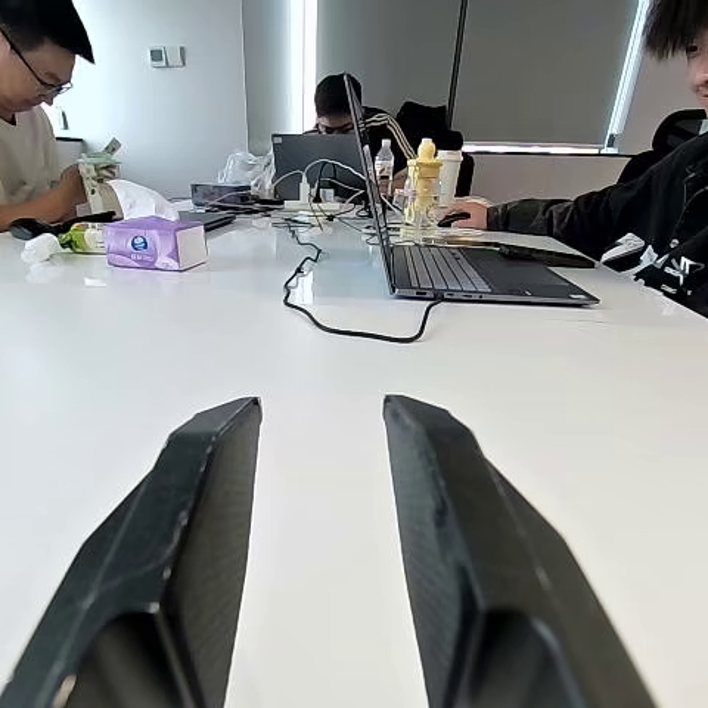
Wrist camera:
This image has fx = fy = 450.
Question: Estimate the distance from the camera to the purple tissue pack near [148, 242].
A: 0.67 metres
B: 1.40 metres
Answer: A

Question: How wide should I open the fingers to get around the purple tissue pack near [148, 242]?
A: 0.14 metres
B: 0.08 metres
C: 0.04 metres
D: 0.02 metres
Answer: B

